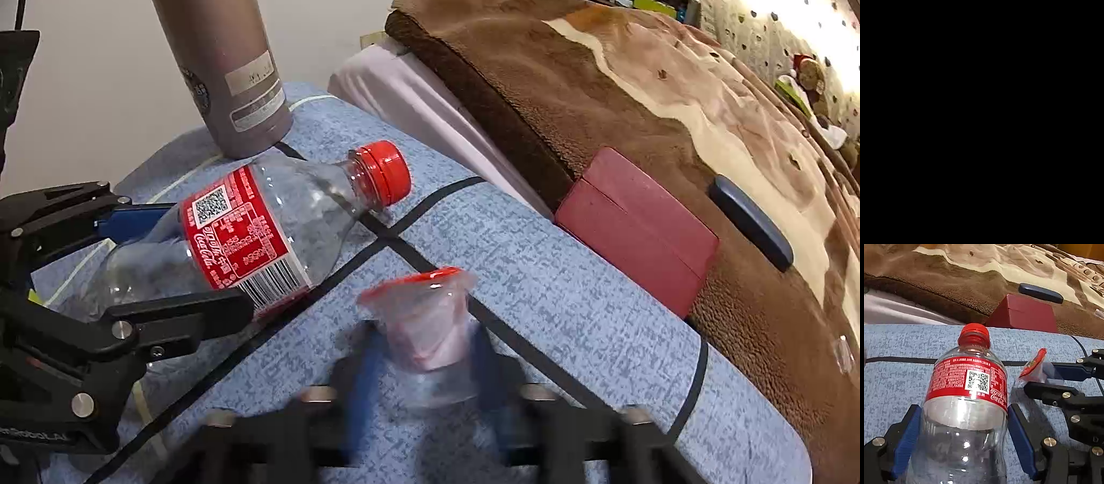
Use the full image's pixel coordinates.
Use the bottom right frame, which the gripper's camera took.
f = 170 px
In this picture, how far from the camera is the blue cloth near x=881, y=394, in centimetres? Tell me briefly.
Close to 14.0cm.

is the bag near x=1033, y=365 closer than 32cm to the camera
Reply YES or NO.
YES.

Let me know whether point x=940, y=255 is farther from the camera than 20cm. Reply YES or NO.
YES.

